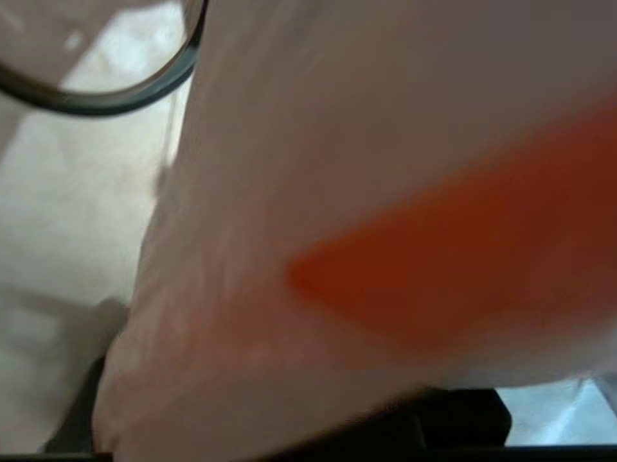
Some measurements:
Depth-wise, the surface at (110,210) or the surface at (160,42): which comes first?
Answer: surface at (160,42)
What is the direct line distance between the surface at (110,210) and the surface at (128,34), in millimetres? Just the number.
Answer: 197
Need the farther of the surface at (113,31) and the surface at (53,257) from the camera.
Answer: surface at (53,257)
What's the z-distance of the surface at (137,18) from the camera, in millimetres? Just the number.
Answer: 303
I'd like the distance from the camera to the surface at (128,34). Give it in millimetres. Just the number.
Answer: 311
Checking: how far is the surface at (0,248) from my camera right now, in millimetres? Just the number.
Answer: 494
